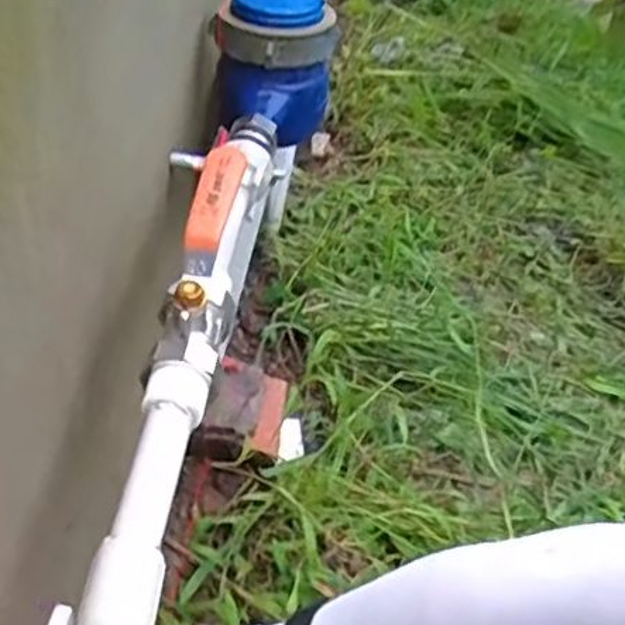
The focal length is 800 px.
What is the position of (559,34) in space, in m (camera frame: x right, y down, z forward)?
(0.516, -0.582, 1.659)

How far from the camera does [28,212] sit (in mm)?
299

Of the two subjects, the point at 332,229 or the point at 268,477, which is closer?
the point at 268,477

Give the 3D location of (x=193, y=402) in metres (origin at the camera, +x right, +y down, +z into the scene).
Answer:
(-0.054, 0.041, 0.362)

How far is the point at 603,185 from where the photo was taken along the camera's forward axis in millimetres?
1260

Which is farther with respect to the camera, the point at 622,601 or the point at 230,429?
the point at 230,429

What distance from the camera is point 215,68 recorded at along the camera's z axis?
1.843 ft

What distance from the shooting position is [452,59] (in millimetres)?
1257

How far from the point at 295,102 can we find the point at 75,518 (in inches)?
12.36

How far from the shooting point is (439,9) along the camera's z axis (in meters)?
1.497

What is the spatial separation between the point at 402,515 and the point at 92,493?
423 millimetres

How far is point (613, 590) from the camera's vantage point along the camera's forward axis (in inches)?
13.20

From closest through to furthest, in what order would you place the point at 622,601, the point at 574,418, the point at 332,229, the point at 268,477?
the point at 622,601 → the point at 268,477 → the point at 574,418 → the point at 332,229

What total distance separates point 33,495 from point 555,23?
1.585 m

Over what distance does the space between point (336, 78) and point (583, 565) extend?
1.075 meters

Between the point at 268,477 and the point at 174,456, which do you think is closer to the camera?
the point at 174,456

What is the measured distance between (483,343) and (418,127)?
1.293ft

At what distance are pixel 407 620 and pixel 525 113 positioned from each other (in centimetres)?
101.6

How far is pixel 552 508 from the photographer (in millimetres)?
857

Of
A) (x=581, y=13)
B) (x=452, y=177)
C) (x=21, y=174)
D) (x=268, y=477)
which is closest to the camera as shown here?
(x=21, y=174)

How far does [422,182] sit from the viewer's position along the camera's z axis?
1.170m

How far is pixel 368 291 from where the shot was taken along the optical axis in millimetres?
1027

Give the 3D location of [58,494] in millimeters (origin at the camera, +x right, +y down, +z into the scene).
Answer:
(-128, 91, 401)
